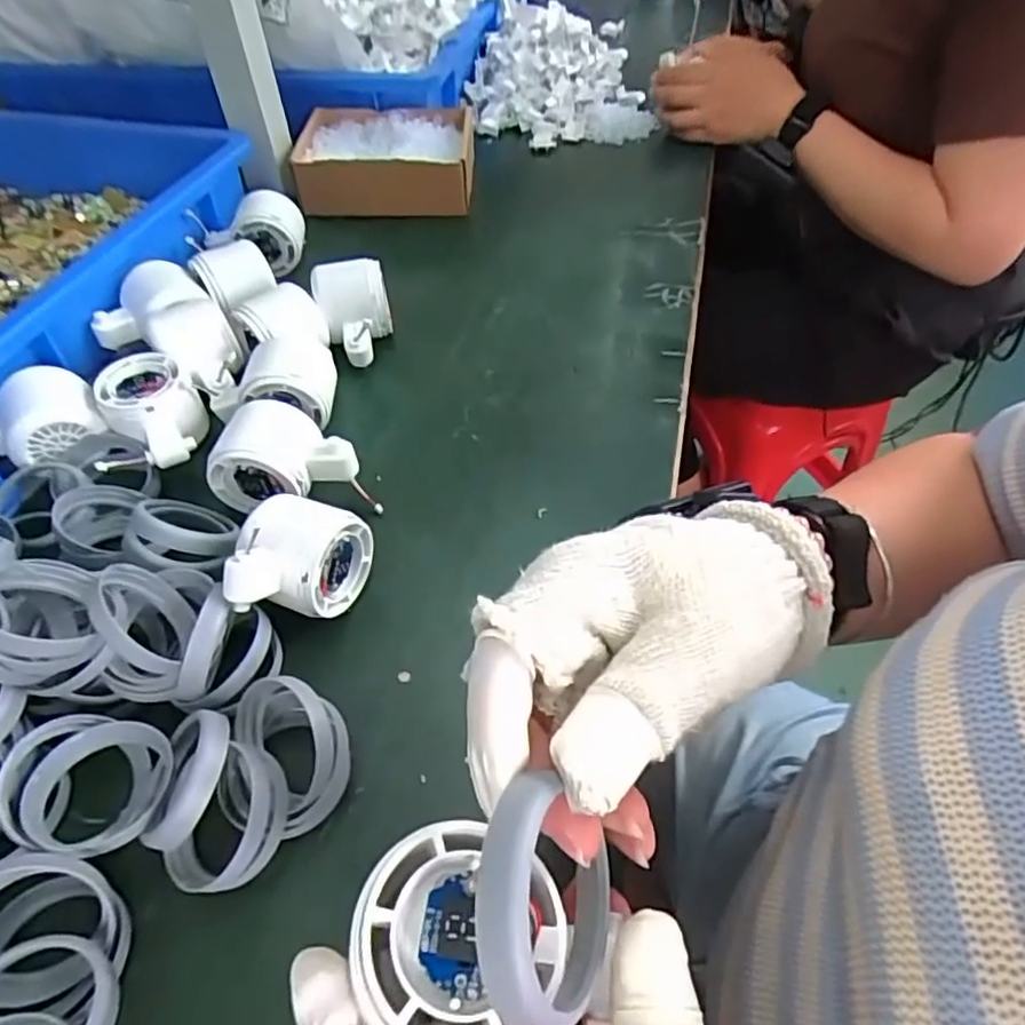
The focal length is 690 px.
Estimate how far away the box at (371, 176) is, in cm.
71.0
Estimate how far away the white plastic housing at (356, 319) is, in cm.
52.7
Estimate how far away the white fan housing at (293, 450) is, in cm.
42.5
